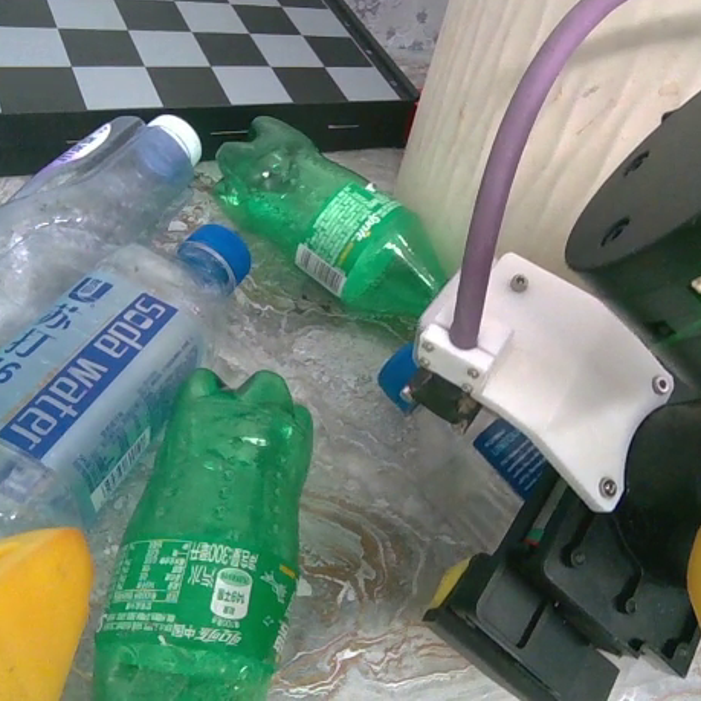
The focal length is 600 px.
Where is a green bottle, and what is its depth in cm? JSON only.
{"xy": [203, 564], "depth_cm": 17.6}
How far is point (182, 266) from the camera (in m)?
0.251
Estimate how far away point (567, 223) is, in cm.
26.2
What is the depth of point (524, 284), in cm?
17.0
